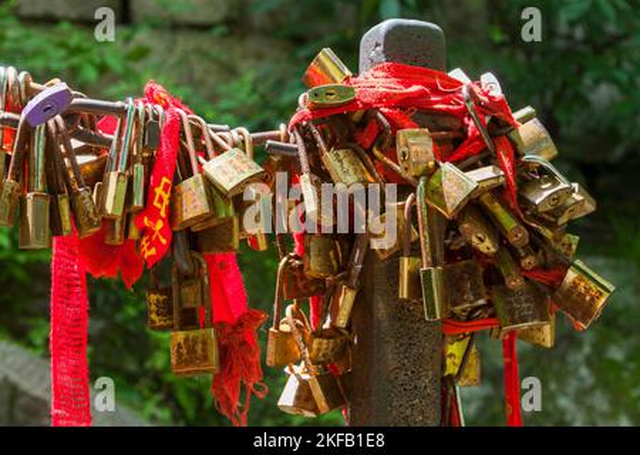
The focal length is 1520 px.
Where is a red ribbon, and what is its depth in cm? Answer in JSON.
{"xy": [68, 336], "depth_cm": 146.6}
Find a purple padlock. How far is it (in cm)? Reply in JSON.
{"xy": [47, 104], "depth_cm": 136.2}
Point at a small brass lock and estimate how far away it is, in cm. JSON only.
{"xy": [192, 339], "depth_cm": 144.3}
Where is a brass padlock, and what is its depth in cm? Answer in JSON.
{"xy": [428, 260], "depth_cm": 144.0}
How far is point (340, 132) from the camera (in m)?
1.520
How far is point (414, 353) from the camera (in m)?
1.499
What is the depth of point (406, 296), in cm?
144.4
